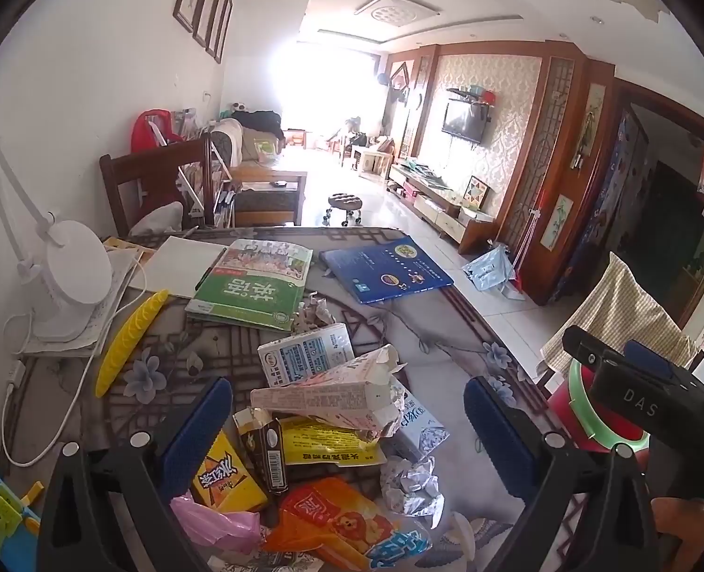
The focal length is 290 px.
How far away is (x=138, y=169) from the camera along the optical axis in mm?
636

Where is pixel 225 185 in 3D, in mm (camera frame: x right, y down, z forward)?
(-764, -620, 1563)

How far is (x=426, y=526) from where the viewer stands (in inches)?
8.70

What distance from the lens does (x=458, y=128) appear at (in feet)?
9.39

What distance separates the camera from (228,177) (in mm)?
1677

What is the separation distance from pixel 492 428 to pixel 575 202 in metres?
2.50

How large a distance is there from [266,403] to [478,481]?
0.891 ft

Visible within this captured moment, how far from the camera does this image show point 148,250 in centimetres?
52.6

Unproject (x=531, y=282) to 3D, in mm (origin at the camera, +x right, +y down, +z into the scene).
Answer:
(1608, -45, 2225)

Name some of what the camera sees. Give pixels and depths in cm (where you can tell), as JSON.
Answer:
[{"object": "blue book", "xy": [385, 270], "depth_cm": 61.4}, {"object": "white-blue milk carton", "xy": [304, 354], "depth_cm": 33.0}, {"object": "pink bag", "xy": [217, 528], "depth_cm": 13.6}, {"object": "white desk lamp", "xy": [67, 283]}, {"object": "yellow box", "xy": [221, 475], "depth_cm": 19.9}, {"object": "torn pink carton", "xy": [329, 396], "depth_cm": 22.4}]

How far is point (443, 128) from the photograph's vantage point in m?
3.10

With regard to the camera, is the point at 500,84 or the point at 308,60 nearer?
the point at 500,84

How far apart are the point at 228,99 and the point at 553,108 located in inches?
134.87

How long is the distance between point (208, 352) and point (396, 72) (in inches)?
207.54

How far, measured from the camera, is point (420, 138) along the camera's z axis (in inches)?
144.77

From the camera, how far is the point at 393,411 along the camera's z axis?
8.22 inches

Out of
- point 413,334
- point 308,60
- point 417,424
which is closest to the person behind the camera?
point 417,424

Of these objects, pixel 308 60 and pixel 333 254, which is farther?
pixel 308 60
